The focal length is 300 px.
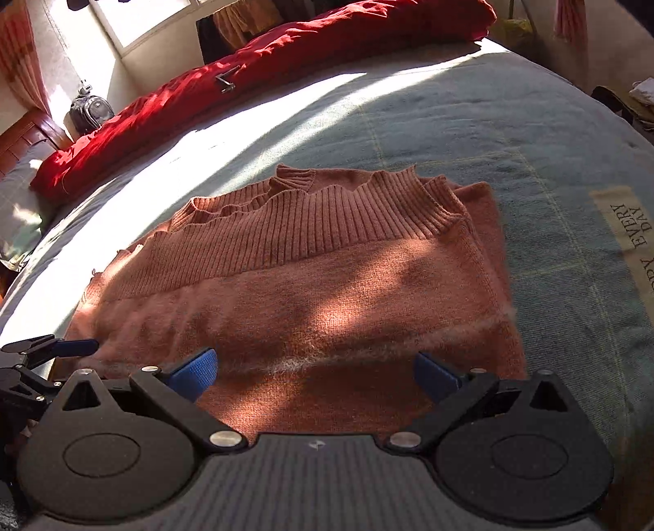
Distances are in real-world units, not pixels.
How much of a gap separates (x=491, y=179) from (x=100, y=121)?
210.4cm

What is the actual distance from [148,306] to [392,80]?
53.5 cm

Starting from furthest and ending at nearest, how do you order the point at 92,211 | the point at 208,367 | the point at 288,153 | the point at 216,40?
the point at 216,40
the point at 92,211
the point at 288,153
the point at 208,367

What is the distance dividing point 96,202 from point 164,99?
399 millimetres

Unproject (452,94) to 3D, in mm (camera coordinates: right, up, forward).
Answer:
(208, 288, 372)

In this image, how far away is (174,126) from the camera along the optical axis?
2.409 ft

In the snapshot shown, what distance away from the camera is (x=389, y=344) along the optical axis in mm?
167

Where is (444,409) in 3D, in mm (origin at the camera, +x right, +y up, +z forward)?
(32, -32, 66)

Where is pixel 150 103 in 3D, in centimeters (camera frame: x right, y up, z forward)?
(-56.6, 60.5, 79.1)

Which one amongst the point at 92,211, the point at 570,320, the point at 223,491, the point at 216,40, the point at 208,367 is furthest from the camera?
the point at 216,40

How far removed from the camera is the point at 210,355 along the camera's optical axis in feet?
0.405

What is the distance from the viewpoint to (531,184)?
0.227 m

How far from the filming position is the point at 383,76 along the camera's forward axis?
48.6cm

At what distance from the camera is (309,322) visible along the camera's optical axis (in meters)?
0.188

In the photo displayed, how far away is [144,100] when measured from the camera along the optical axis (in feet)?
2.951

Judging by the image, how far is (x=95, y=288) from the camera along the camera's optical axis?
33.1 centimetres

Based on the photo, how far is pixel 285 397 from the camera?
175 mm

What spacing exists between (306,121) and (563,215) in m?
0.387

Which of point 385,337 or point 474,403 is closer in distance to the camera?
point 474,403

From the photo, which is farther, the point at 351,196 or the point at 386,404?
the point at 351,196

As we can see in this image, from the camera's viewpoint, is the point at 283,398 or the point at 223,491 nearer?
the point at 223,491

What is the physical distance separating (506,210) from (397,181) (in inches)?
3.94

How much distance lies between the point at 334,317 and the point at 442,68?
0.575 meters
